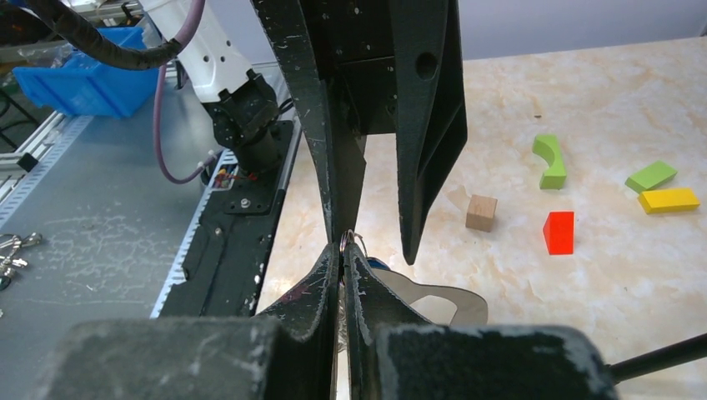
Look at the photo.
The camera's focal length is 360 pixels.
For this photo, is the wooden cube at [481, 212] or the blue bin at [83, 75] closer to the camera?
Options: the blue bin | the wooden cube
the wooden cube
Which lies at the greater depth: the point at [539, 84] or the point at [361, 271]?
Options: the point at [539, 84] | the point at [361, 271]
the point at [539, 84]
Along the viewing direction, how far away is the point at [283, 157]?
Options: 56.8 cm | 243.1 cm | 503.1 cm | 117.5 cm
56.8 cm
